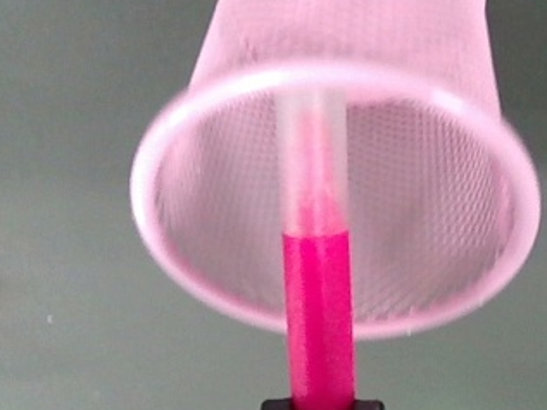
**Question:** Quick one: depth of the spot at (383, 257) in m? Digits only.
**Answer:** 0.182

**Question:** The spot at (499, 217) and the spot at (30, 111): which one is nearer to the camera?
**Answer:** spot at (499, 217)

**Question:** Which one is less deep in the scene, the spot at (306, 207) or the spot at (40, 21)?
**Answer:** spot at (306, 207)

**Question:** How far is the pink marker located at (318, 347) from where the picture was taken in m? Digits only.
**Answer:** 0.144

